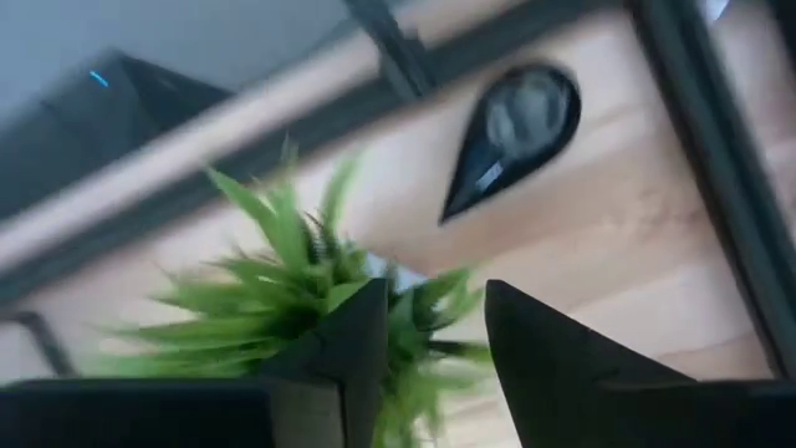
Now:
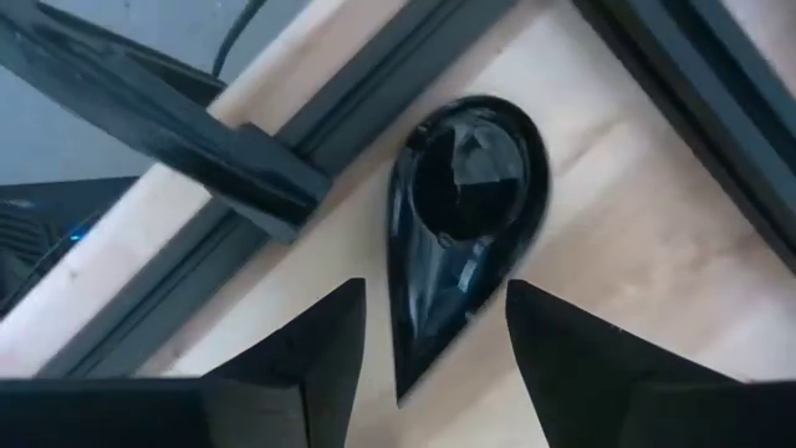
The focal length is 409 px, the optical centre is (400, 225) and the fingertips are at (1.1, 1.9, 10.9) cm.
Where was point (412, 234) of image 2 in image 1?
[479, 138]
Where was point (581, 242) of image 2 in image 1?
[585, 181]
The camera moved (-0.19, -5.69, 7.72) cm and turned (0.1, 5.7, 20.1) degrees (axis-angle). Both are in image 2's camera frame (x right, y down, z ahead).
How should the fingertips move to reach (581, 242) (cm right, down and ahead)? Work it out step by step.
Same point in image 1: (585, 181)
Lens distortion: small
Corrected for the turn = (585, 181) rotated by (-0.1, -5.7, -20.1) degrees = (514, 131)
Shift in y = 131 − 242 = -111 px
Pixels from centre = 131 − 225 = -94 px
Depth = (focal length × move down − pixels from centre × move ahead) / shift = (409 × (-5.69) − (-94) × 7.72) / (-111) = (-2327.21 − (-725.68)) / (-111) = -1601.53 / (-111) = 14.4 cm
Right of the camera = (x − centre x) × depth / focal length = (581 − 400) × 14.4 / 409 = 6.4 cm
Down from the camera = (y − centre y) × depth / focal length = (242 − 225) × 14.4 / 409 = 0.6 cm
Offset = (right, down, depth) − fingertips = (6.4, 0.6, 14.4) − (1.1, 1.9, 10.9) = (5.3, -1.3, 3.5) cm
Between the fingers? no
